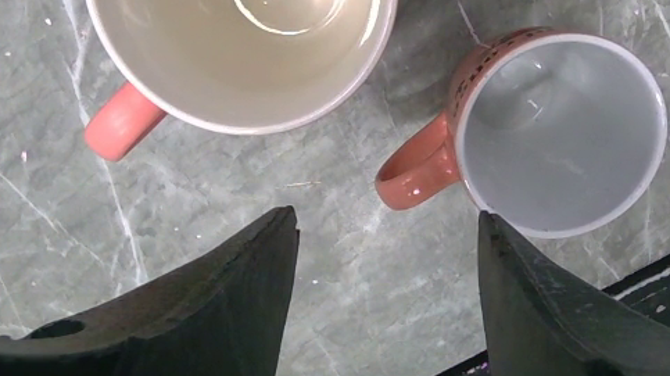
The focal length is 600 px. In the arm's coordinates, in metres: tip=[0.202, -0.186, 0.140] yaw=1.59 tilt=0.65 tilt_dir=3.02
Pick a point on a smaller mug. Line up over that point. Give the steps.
Smaller mug: pixel (544, 135)
Going straight down, the gripper lands at: (369, 123)
Error right in the image: about 0.078 m
Error up in the image: about -0.003 m
Image right, in the arm's axes = (cos(yaw), sin(yaw)) = (cos(1.59), sin(1.59)) = (-0.019, 1.000)
Image up, in the arm's axes = (-sin(yaw), cos(yaw)) = (-1.000, -0.019)
Move = error right * image right + error up * image up = 0.078 * (-0.019, 1.000) + (-0.003) * (-1.000, -0.019) = (0.002, 0.078) m
New position = tip + move = (0.202, -0.186) + (0.002, 0.078) = (0.204, -0.108) m
Length of the move = sqrt(0.002^2 + 0.078^2) = 0.078 m
Lined up already (within 0.02 m)? 0.078 >= 0.02, so no
